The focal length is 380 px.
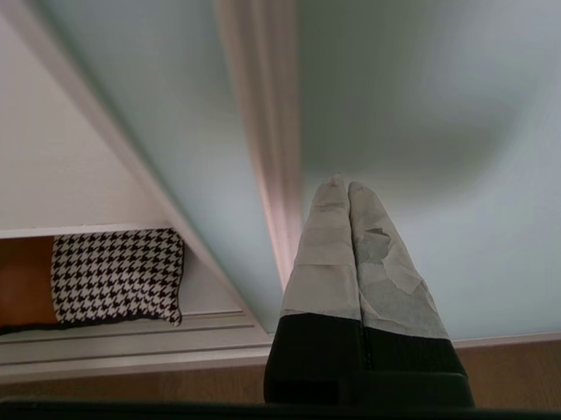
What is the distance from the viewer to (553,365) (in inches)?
32.01

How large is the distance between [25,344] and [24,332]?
25 mm

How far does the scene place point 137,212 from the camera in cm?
39.2

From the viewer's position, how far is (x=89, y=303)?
0.718m

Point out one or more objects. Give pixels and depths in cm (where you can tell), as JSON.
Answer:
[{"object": "door glass", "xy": [518, 205]}, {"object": "cushion", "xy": [80, 280], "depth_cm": 71.9}]

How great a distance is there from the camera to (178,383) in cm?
81.8

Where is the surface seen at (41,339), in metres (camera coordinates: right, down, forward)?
(-0.484, 0.263, 0.798)

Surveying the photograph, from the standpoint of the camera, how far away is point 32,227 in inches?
15.49

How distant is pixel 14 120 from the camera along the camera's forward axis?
455mm

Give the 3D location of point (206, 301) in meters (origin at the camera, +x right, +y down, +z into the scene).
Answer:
(-0.154, 0.194, 0.809)

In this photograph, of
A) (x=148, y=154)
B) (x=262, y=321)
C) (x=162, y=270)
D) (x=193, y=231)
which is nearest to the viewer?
(x=148, y=154)

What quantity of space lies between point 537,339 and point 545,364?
0.063m

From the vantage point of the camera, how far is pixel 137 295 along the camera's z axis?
711 millimetres

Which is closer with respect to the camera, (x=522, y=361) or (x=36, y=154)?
(x=36, y=154)

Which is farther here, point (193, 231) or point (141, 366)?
point (141, 366)

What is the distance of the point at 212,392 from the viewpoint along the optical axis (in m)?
0.807

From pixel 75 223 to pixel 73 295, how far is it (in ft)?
1.299

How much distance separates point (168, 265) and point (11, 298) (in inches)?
11.12
